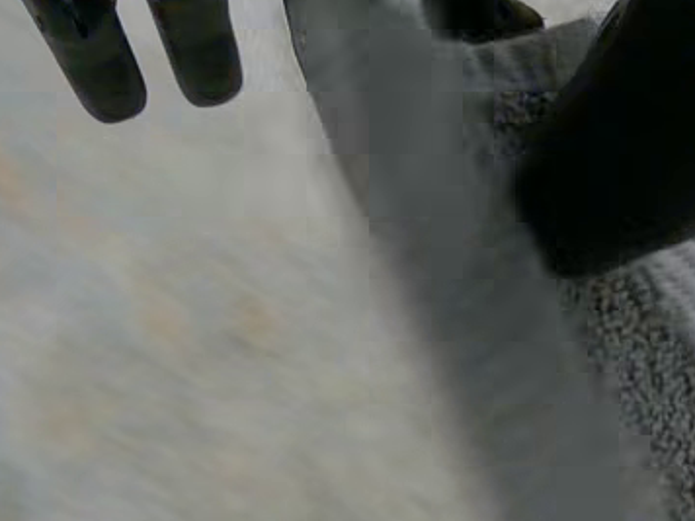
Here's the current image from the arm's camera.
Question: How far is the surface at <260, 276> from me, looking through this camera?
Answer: 0.597 m.

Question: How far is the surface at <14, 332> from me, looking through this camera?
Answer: 0.570 m.

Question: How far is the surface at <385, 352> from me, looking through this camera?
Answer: 0.595 m.

